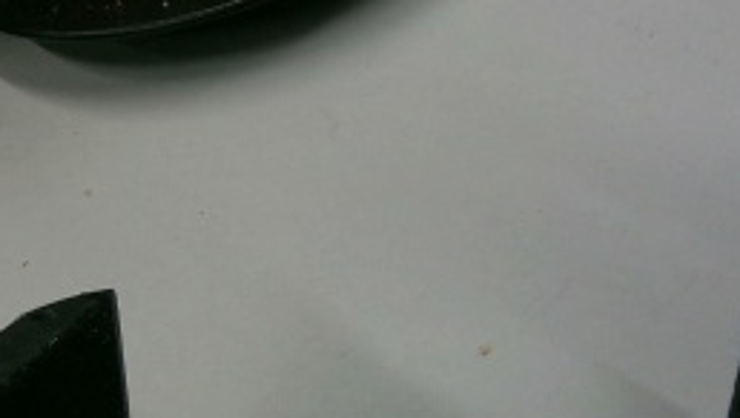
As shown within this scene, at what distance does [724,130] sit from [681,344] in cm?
6.0

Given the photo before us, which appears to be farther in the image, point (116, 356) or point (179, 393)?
point (179, 393)

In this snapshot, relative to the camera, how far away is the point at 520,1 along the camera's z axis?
198mm

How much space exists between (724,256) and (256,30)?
6.15 inches

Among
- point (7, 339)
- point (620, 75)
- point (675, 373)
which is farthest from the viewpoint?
point (620, 75)

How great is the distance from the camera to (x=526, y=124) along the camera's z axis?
163 mm

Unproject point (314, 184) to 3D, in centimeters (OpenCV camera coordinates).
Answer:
(-1.5, -0.6, 16.3)

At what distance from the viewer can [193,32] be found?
219 mm

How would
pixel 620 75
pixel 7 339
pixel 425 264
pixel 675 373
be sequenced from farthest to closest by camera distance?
pixel 620 75 → pixel 425 264 → pixel 675 373 → pixel 7 339

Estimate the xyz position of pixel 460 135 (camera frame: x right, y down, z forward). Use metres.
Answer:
(0.024, -0.019, 0.165)

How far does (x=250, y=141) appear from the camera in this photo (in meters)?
0.178

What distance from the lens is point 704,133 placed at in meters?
0.151

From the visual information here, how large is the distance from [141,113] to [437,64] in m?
0.092

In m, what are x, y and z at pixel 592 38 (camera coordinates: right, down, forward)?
(0.063, -0.048, 0.180)

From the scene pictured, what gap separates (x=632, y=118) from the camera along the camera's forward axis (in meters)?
0.158

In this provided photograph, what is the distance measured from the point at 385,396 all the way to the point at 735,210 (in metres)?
0.086

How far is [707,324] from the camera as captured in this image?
0.394 feet

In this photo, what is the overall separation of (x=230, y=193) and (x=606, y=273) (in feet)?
0.314

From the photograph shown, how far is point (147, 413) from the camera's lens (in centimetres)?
12.9

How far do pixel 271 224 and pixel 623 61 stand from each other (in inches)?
4.12

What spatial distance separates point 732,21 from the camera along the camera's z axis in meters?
0.174

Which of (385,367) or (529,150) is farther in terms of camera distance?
(529,150)

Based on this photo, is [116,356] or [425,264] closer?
[116,356]
